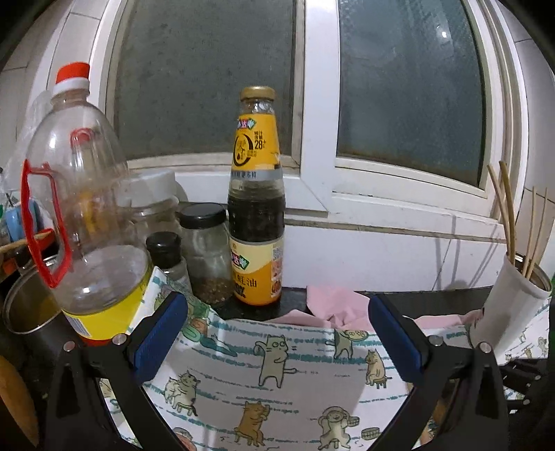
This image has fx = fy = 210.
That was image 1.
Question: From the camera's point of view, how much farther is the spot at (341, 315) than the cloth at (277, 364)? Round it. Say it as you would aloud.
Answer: five centimetres

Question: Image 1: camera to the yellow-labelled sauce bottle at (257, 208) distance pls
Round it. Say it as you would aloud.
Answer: twenty centimetres

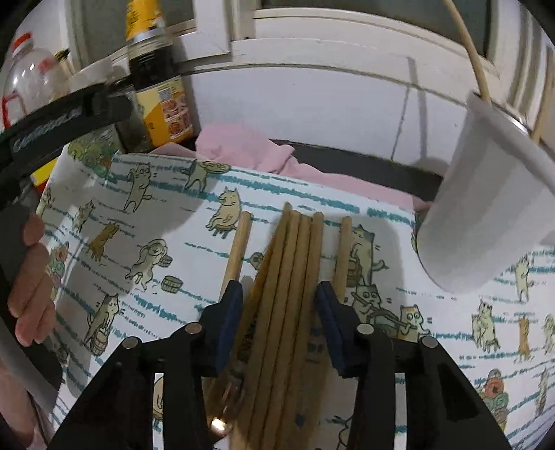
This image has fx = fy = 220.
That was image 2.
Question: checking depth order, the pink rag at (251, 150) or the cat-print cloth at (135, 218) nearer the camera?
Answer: the cat-print cloth

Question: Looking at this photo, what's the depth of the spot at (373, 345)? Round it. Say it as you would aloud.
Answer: six centimetres

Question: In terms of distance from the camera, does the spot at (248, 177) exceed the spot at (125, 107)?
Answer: yes

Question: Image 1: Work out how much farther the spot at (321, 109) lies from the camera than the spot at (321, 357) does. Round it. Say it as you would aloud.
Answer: four centimetres

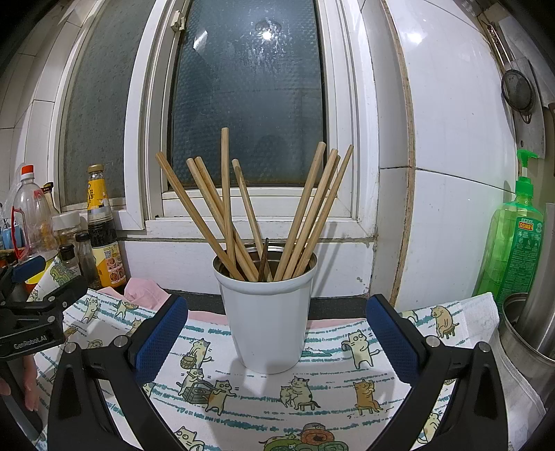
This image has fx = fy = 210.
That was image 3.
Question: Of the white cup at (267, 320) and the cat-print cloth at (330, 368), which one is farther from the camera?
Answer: the cat-print cloth

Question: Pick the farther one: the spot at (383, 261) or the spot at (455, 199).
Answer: the spot at (383, 261)

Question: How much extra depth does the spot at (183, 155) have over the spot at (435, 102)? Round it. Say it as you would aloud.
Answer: twenty-three centimetres

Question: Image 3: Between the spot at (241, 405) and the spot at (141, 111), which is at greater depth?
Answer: the spot at (141, 111)

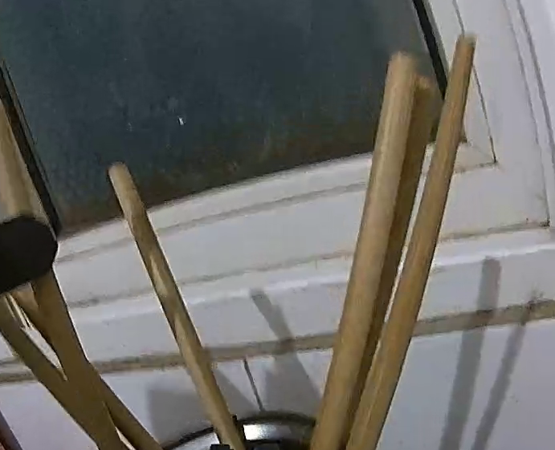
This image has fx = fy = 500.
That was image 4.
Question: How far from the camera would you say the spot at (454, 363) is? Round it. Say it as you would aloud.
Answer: twenty-four centimetres

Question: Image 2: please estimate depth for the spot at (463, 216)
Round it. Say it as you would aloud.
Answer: nine centimetres

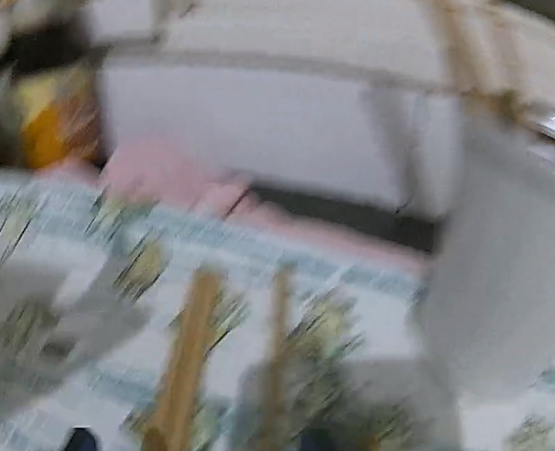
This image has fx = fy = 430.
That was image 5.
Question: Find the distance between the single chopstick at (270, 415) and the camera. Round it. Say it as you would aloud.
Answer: seventeen centimetres

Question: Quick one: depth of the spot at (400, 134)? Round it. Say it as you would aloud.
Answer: thirty-one centimetres

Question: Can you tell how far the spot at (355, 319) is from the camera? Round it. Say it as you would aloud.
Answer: twenty-two centimetres

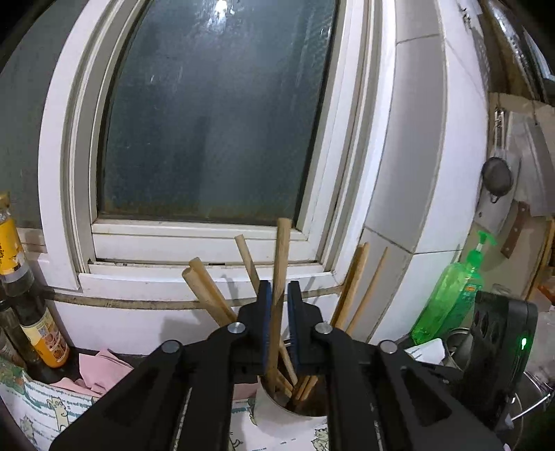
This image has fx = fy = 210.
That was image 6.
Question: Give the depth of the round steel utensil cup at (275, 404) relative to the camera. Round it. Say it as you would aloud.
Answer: twelve centimetres

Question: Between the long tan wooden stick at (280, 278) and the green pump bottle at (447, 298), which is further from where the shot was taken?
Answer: the green pump bottle

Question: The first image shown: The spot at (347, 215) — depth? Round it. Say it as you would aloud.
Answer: twenty-seven centimetres

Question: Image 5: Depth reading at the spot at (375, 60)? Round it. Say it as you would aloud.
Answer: thirty centimetres

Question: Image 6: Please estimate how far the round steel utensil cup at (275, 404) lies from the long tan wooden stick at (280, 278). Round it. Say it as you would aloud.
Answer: eleven centimetres

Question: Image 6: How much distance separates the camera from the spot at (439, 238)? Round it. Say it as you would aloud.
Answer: twenty-six centimetres

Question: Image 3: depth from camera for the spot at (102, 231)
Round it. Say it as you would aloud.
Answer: thirty centimetres

